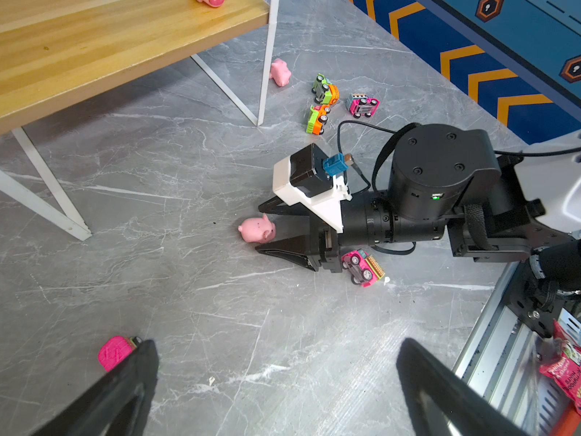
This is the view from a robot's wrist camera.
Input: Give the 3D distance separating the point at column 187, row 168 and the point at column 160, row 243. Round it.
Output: 0.11 meters.
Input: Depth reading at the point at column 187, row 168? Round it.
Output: 0.35 meters.
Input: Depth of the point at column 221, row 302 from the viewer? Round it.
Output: 0.29 meters.
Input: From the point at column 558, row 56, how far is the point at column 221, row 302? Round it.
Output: 0.73 meters.
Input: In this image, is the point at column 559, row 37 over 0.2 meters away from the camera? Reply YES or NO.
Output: YES.
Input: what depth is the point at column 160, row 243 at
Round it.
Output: 0.30 meters.
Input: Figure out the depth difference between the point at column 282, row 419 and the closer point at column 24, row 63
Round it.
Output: 0.09 meters.
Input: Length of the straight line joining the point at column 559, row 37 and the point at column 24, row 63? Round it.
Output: 0.79 meters.
